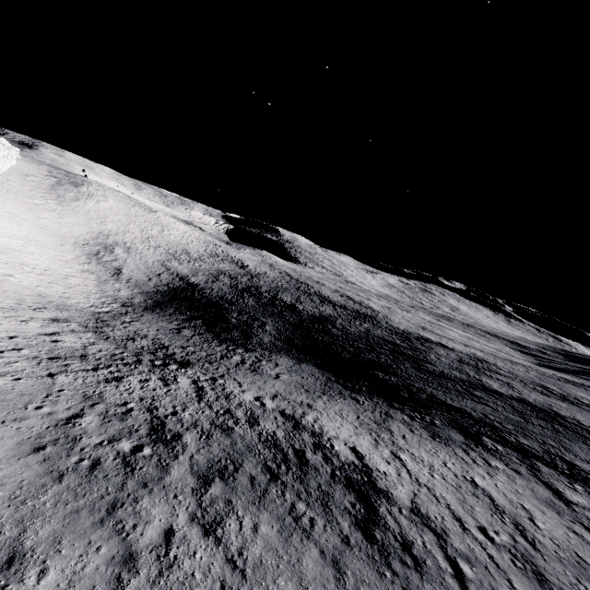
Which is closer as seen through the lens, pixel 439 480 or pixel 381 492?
pixel 381 492

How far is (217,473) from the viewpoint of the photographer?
12008 mm

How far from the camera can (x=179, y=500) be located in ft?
32.8

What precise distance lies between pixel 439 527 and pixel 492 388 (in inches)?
1372

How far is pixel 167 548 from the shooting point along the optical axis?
8.11 meters

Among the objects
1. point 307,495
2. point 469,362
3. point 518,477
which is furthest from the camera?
point 469,362

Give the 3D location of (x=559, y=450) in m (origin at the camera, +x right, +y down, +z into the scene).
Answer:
(21.99, 12.93, 24.56)

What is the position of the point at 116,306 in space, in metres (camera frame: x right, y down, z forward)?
(-27.51, 1.78, 45.50)

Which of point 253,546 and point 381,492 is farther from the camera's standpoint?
point 381,492

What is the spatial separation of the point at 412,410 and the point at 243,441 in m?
18.4

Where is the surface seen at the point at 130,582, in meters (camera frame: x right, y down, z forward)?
(-3.91, 6.82, 7.00)

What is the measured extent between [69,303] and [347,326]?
4730 cm

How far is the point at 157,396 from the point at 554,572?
2004cm

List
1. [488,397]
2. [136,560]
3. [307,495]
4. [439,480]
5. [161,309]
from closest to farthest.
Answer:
1. [136,560]
2. [307,495]
3. [439,480]
4. [488,397]
5. [161,309]

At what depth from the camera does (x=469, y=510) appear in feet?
45.6

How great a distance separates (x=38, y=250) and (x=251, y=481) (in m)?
57.8

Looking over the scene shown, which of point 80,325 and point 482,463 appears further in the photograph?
point 80,325

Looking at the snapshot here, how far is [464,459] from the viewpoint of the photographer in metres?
19.5

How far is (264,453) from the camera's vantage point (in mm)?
14578

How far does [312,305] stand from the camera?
2990 inches

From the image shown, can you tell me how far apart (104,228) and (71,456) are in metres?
75.4

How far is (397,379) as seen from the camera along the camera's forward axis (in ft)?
119

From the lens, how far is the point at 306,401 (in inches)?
961
